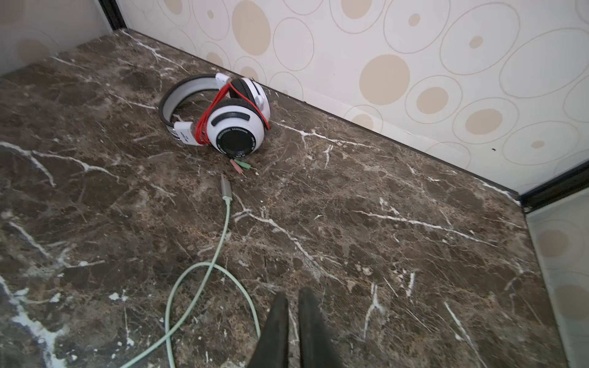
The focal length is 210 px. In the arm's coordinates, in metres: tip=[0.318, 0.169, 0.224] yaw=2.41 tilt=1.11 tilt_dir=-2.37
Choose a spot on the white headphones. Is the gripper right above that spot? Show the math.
White headphones: at (232, 124)
Going straight down, the gripper lands at: (268, 328)
Offset right in the picture ≈ -0.079 m
Offset up in the picture ≈ 0.249 m
Picture right, in the arm's axes = (cos(yaw), sin(yaw)) = (cos(2.41), sin(2.41)) = (-0.744, 0.668)
Picture up, in the arm's axes = (-sin(yaw), cos(yaw)) = (-0.668, -0.744)
Move = offset right * picture right + offset up * picture up = -0.079 * (-0.744, 0.668) + 0.249 * (-0.668, -0.744) = (-0.108, -0.238) m
New position = tip + move = (0.318, 0.169) + (-0.108, -0.238) = (0.210, -0.069) m
Length of the move = sqrt((-0.108)^2 + (-0.238)^2) = 0.261 m
Lined up (within 0.02 m)? 0.261 >= 0.02, so no
